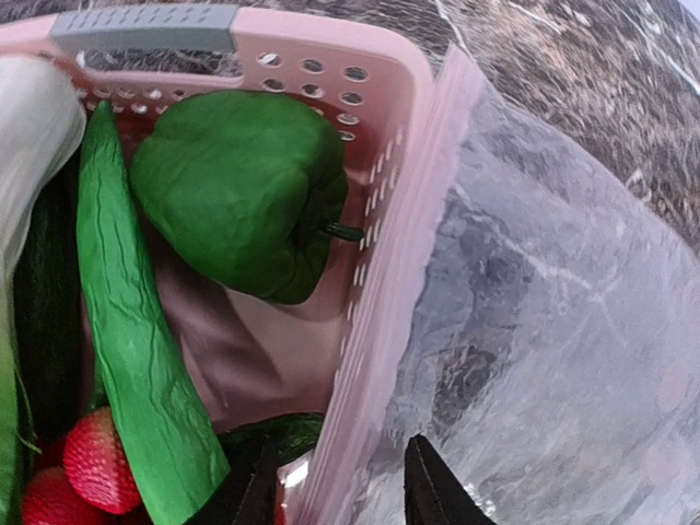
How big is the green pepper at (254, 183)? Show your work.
Real size ≈ 6.6 cm
Opposite edges: (186, 263), (316, 112)
Apparent size = √((316 − 186)² + (263 − 112)²) = 199 px
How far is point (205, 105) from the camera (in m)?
0.13
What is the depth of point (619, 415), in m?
0.18
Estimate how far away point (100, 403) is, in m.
0.12
